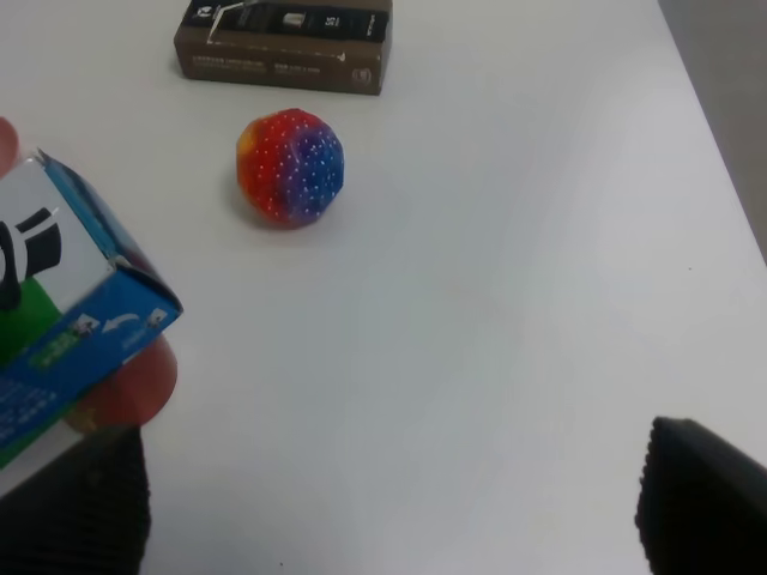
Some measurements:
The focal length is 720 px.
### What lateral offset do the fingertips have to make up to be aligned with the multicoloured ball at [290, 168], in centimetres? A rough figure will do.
5 to the left

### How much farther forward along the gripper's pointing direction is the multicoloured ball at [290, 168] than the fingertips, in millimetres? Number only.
244

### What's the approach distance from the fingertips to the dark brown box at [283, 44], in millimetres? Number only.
347

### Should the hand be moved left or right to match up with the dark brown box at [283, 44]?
left

